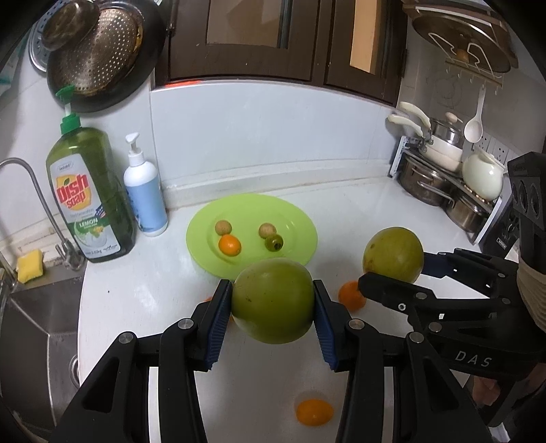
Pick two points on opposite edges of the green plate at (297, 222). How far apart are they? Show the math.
Actual size ≈ 22.6 cm
Edge pixels: (186, 247), (312, 220)
Size in pixels = √((312 − 186)² + (247 − 220)²) = 129 px
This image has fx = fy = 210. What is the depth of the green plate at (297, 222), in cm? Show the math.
Depth = focal length × actual size / size in pixels = 210 × 22.6 / 129 = 36.8 cm
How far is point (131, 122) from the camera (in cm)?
27.7
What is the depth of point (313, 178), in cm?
53.3
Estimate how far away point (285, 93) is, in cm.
36.8
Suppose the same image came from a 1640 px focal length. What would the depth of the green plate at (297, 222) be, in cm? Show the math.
Depth = focal length × actual size / size in pixels = 1640 × 22.6 / 129 = 287.3 cm
